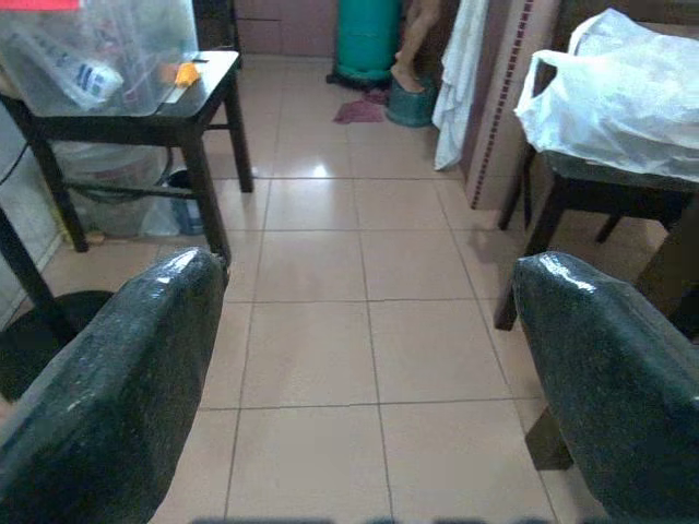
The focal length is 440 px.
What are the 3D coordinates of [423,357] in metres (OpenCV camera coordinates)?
(0.157, 0.218, 0.963)

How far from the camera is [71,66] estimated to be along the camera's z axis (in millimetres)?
804

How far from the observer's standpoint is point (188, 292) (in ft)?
0.263

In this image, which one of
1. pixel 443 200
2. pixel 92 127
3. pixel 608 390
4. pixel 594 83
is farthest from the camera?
pixel 443 200

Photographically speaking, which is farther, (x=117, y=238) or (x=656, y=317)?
(x=117, y=238)

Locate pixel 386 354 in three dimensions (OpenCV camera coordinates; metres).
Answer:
(0.076, 0.212, 0.967)

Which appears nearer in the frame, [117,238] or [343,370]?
[343,370]

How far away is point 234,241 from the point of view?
1216 mm

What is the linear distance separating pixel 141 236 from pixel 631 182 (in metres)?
1.137

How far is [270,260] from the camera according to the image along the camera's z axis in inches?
46.04

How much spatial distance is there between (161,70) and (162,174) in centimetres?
34.0

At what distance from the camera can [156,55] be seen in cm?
86.4

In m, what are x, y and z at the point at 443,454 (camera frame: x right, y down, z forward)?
(0.172, 0.365, 0.818)

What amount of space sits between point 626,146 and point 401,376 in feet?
1.956

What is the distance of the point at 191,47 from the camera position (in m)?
1.058

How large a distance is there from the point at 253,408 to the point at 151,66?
2.267ft

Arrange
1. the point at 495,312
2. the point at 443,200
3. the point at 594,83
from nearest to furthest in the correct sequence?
the point at 594,83 < the point at 495,312 < the point at 443,200

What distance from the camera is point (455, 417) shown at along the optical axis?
868 mm

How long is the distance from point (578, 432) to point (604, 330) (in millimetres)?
21

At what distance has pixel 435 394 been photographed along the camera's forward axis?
2.962 feet

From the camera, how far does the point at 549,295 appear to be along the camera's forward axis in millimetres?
84

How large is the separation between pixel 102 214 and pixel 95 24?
52.3cm

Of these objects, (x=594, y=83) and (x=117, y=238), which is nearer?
(x=594, y=83)
